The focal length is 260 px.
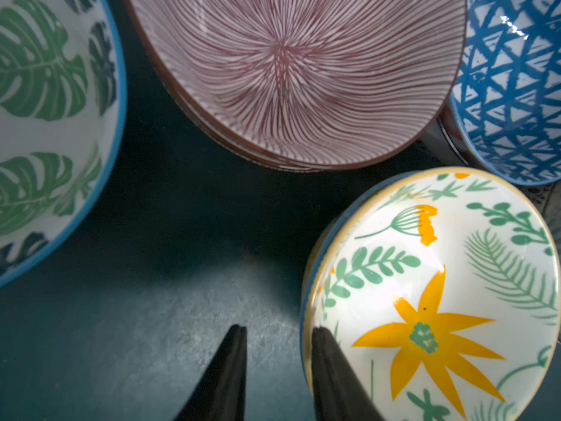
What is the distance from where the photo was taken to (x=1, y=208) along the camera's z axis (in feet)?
0.325

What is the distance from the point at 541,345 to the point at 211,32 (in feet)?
0.638

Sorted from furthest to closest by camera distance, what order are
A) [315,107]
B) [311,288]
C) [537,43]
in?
[537,43]
[315,107]
[311,288]

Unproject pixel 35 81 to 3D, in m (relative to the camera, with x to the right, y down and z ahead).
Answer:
(-0.101, -0.050, 0.103)

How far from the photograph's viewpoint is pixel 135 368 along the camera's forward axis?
0.136 m

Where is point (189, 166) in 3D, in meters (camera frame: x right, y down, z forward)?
(-0.048, -0.022, 0.135)

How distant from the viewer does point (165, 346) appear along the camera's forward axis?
140 millimetres

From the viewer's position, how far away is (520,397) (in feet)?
0.387

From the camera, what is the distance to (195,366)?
145 mm

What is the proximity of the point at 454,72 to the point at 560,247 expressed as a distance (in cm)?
11.0

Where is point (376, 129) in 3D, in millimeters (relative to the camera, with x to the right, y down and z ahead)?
(37, -29, 97)

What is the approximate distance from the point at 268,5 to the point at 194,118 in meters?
0.071

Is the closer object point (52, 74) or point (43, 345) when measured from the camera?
point (52, 74)

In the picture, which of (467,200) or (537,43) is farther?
(537,43)

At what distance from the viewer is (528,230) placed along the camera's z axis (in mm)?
115

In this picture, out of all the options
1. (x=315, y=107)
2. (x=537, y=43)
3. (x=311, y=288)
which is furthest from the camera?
(x=537, y=43)

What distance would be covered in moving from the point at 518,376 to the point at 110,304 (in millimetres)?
196

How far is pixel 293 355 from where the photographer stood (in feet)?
0.532

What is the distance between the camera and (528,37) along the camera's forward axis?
14.5 cm

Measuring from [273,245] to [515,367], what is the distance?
0.128 m

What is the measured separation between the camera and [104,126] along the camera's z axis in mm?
79

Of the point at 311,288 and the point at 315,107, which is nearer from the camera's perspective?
the point at 311,288

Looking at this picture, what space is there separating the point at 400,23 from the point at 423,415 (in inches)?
6.58
